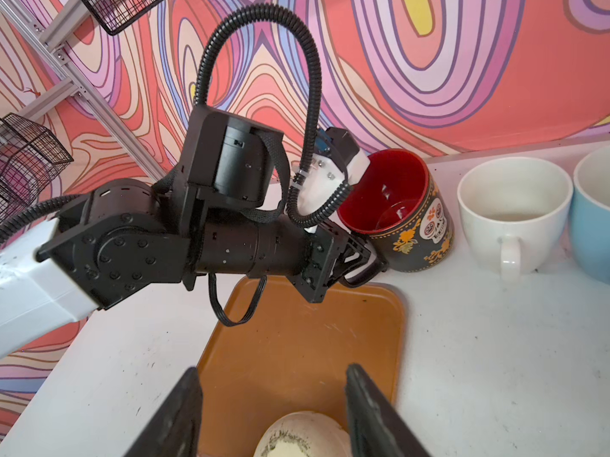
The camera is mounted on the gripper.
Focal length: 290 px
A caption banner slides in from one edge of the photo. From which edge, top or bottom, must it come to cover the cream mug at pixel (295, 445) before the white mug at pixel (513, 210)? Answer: Bottom.
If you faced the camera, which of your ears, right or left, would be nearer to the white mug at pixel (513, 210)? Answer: Left.
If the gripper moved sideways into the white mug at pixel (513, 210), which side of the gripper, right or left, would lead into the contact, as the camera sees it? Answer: Right.
